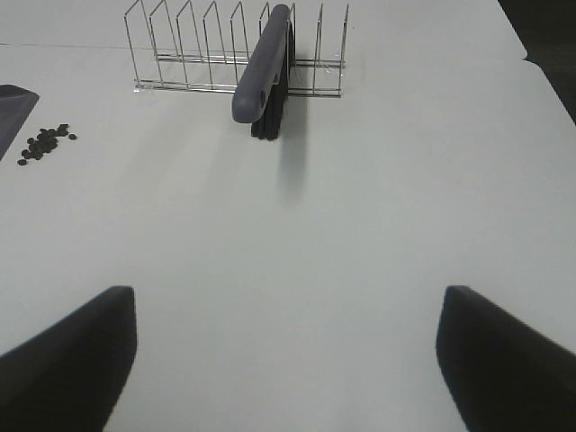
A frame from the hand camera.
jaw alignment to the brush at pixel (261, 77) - 2 cm left; 3 cm up
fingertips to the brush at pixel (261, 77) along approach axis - 35 cm
